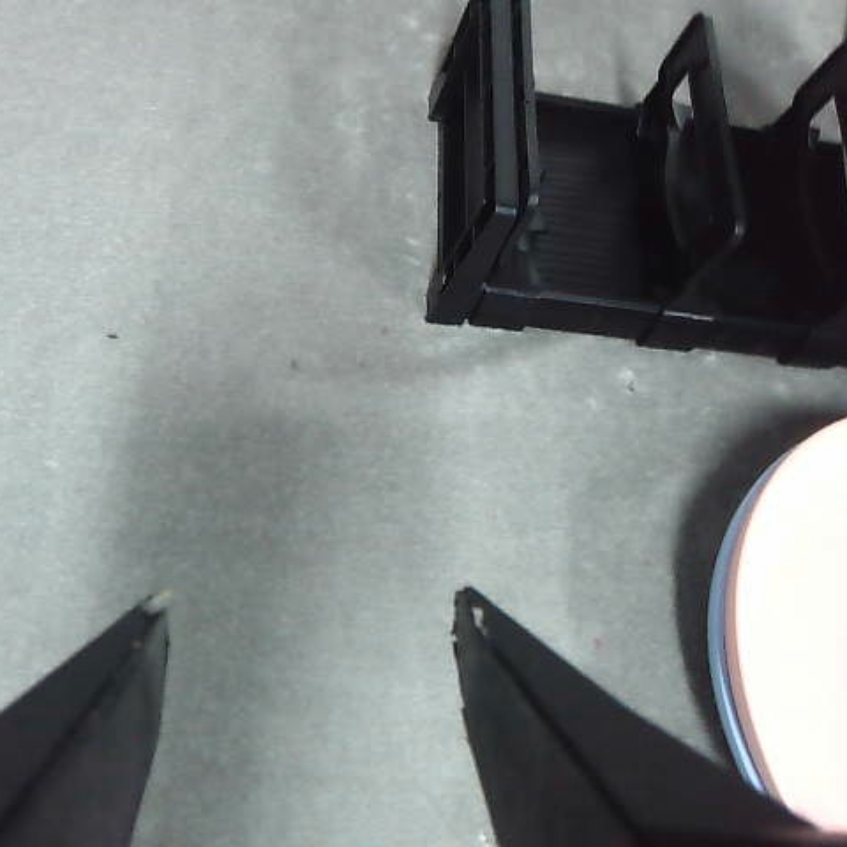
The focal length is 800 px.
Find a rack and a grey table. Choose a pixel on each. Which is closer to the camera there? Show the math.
Rack: at (565, 177), depth ≈ 37.0 cm
Grey table: at (2, 265), depth ≈ 32.0 cm
Comparison: 32.0 < 37.0
Closer: grey table
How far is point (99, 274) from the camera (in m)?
0.325
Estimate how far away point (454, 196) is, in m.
0.340
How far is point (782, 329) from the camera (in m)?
0.343
